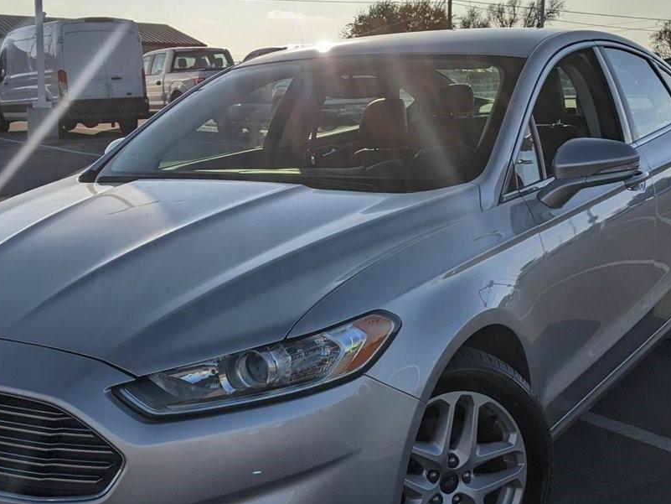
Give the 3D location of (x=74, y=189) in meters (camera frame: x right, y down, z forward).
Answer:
(-0.98, -0.24, 4.13)

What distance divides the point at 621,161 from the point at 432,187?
2.17ft

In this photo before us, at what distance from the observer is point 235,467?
251 cm

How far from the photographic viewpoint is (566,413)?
3.75m

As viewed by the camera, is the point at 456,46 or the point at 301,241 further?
the point at 456,46

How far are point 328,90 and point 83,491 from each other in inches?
97.3

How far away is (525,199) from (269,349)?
1311 mm

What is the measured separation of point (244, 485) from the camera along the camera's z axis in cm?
252

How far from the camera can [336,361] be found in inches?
104

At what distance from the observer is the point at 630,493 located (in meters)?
3.86

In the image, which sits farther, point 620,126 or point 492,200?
point 620,126

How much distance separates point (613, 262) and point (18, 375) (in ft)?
7.76

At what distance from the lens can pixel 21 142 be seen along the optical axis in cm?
2175

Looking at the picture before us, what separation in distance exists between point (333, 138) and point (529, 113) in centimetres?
96

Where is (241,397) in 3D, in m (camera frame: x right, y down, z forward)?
(-0.22, 0.34, 2.56)

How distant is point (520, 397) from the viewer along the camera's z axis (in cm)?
315

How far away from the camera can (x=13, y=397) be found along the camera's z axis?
2.55 m

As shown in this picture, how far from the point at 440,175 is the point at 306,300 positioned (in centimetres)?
102

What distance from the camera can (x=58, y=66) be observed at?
2215cm

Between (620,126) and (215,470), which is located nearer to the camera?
(215,470)

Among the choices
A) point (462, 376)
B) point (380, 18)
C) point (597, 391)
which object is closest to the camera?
point (462, 376)

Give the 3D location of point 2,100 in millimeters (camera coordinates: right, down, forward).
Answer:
(-7428, -3371, 24467)

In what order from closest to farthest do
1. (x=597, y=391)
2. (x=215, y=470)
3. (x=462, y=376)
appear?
(x=215, y=470) → (x=462, y=376) → (x=597, y=391)
